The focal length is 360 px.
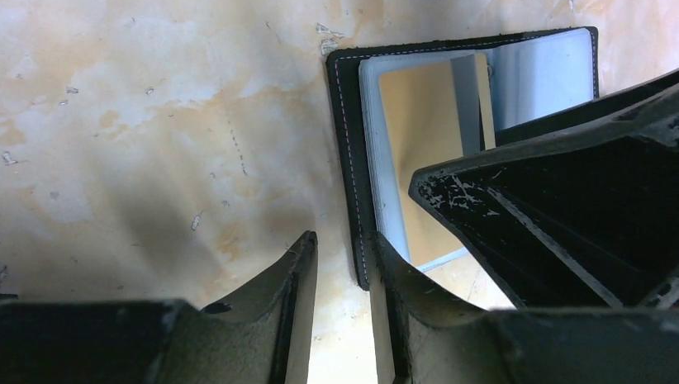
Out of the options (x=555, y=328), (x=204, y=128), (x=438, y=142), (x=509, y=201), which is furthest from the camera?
(x=438, y=142)

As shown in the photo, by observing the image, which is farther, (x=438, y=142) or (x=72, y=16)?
(x=438, y=142)

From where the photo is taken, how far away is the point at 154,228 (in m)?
0.130

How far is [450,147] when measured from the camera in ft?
0.508

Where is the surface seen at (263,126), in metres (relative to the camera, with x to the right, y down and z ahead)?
(-0.030, -0.025, 0.138)

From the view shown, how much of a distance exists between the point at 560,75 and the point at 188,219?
19.0 centimetres

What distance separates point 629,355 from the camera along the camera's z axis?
0.098 feet

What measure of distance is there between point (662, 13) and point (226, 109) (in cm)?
25.9

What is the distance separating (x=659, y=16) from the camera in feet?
0.693

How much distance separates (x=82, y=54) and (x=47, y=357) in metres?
0.117

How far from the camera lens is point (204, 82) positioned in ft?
0.420

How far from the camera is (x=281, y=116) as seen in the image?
140mm

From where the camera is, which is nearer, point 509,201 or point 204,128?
point 509,201

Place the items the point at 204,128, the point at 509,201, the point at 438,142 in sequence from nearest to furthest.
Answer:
the point at 509,201
the point at 204,128
the point at 438,142

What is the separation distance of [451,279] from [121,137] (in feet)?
0.533

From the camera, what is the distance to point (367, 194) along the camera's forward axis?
0.150m

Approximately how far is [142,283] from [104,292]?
0.012 m

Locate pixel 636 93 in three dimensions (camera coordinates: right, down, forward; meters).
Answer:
(0.104, -0.034, 0.123)

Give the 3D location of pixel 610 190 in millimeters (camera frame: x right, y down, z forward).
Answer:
(65, 0, 85)

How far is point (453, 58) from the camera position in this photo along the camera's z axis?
0.152m

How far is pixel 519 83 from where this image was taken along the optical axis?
0.558 feet

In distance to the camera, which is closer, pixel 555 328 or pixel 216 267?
pixel 555 328

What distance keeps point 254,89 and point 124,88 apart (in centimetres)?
4.3
